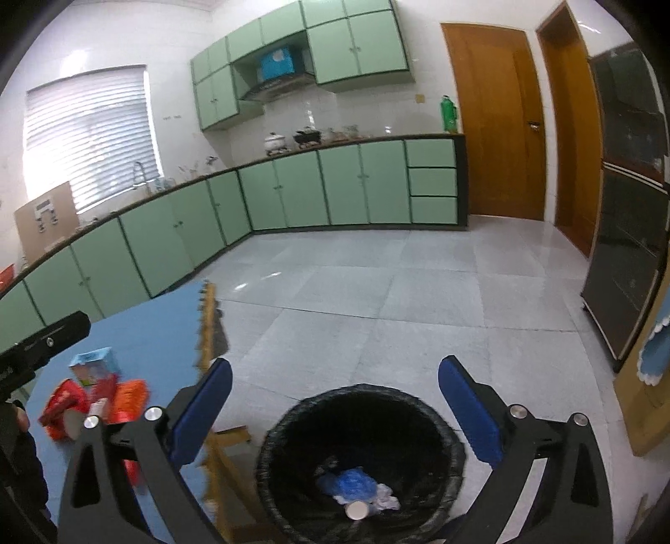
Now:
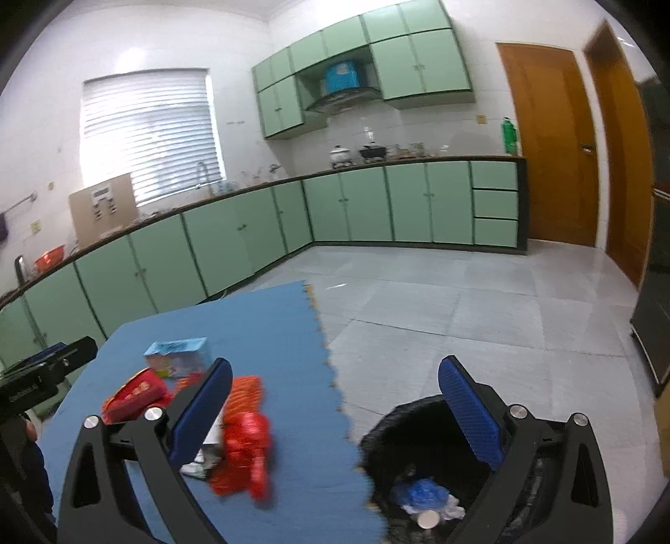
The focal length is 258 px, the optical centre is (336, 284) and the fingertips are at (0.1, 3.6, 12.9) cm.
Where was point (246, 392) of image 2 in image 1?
[131, 395]
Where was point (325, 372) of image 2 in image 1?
[192, 376]
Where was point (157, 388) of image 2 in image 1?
[74, 396]
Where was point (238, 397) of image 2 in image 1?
[124, 399]
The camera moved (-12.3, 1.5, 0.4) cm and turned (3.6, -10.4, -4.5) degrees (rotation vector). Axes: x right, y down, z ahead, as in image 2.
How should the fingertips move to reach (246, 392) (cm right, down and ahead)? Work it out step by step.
In image 1: (131, 395)
Lens distortion: too large to triangulate
Estimated depth ≈ 25.1 cm
Right of the camera ≈ -9.7 cm
Down from the camera ≈ 11.8 cm
From the fingertips = (right, down, depth) − fingertips = (-9.7, 11.8, 25.1) − (0.1, 3.6, 12.9) = (-9.8, 8.2, 12.2) cm
Between the fingers? no
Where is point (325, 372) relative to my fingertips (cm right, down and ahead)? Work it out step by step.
In image 1: (192, 376)
Lens distortion: too large to triangulate
Estimated depth ≈ 29.0 cm
Right of the camera ≈ -1.2 cm
Down from the camera ≈ 10.3 cm
From the fingertips = (right, down, depth) − fingertips = (-1.2, 10.3, 29.0) − (0.1, 3.6, 12.9) = (-1.3, 6.7, 16.1) cm
Between the fingers? no
